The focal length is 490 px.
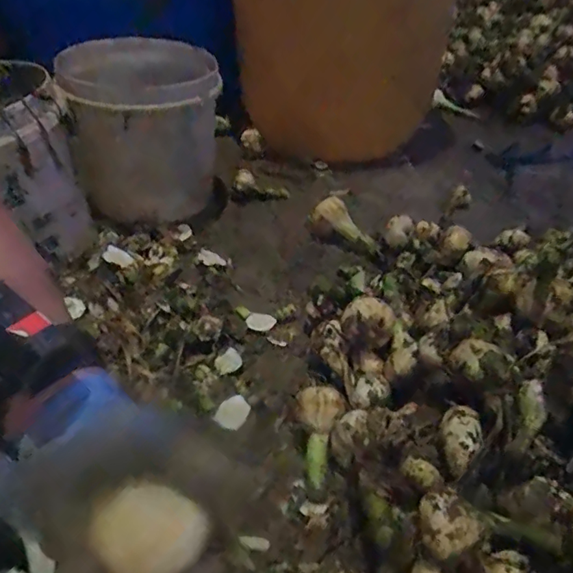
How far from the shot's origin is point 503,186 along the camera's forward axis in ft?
2.584

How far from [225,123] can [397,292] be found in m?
0.633

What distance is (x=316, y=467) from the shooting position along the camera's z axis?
19.55 inches

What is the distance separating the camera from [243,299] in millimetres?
723

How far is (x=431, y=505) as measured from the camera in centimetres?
36.6

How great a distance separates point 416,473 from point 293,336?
286 mm

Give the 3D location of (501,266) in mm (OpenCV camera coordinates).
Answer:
(255, -24, 581)

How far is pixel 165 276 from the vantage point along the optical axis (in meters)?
0.729

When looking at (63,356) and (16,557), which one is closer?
(63,356)

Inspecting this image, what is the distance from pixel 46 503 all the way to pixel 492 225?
782 mm

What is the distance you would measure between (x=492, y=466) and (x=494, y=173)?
529 millimetres

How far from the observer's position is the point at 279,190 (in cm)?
94.2

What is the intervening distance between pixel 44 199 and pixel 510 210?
69.2 cm

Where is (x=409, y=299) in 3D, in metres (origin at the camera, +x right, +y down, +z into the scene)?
(0.174, 0.019, 0.691)

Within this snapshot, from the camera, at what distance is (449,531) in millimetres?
353

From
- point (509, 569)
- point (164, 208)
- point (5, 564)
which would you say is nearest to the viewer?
point (509, 569)

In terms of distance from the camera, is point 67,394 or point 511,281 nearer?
point 67,394

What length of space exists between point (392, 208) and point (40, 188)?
0.631 metres

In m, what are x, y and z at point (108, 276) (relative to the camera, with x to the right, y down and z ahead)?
(-0.249, -0.014, 0.686)

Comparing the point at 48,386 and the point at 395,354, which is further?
the point at 395,354

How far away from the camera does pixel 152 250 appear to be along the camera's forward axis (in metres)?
0.773

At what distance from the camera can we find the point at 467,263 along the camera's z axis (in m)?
0.634

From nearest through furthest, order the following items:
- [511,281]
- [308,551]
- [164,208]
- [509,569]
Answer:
[509,569] < [308,551] < [511,281] < [164,208]
